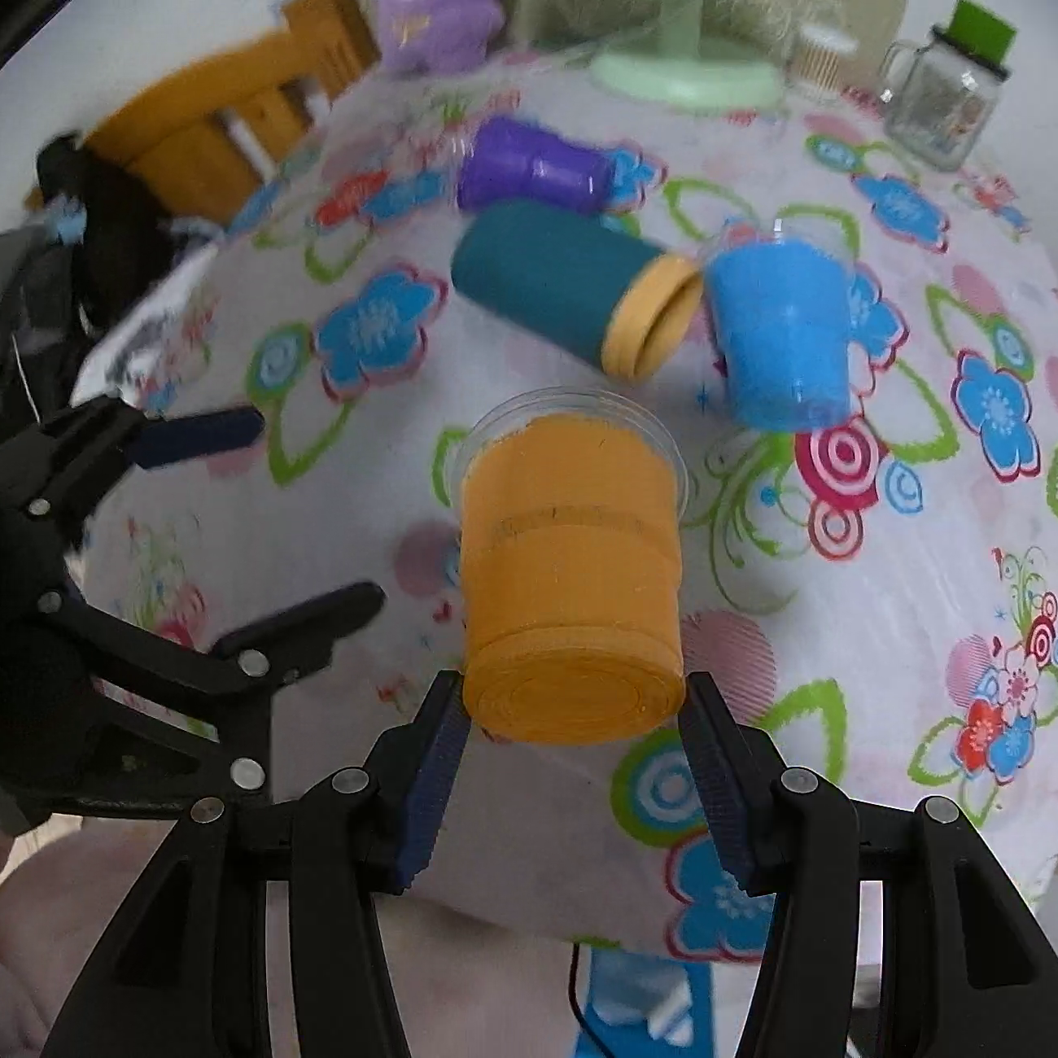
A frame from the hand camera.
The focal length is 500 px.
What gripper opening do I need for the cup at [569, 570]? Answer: Probably around 5.5 cm.
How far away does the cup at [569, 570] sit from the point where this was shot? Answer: About 11.0 cm.
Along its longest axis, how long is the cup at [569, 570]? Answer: Somewhere around 8.9 cm.
